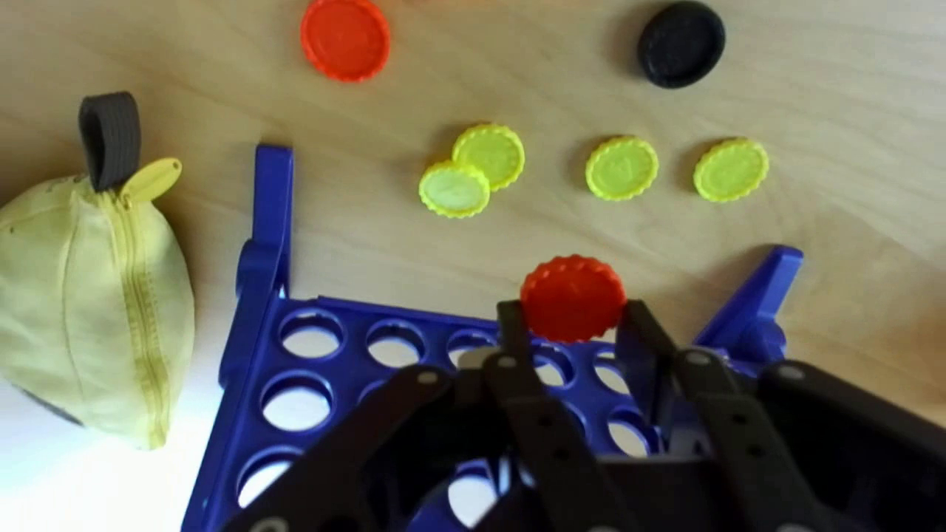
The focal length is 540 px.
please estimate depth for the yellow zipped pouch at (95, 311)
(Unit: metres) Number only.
0.248
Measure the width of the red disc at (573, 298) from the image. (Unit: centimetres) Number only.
3.1
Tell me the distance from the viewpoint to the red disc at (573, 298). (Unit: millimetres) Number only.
166
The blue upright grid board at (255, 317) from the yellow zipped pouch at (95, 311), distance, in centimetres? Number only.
8.4
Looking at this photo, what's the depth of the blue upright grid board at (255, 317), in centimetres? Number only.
22.7
